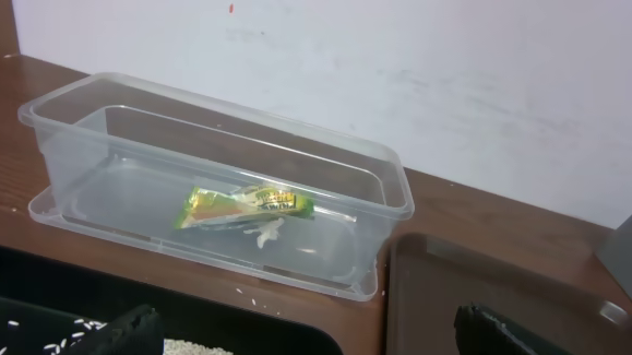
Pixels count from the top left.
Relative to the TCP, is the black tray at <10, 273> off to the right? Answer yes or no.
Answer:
No
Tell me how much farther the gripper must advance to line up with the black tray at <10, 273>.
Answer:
122 millimetres
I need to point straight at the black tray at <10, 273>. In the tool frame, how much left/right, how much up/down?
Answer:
204 millimetres to the left and 81 millimetres down
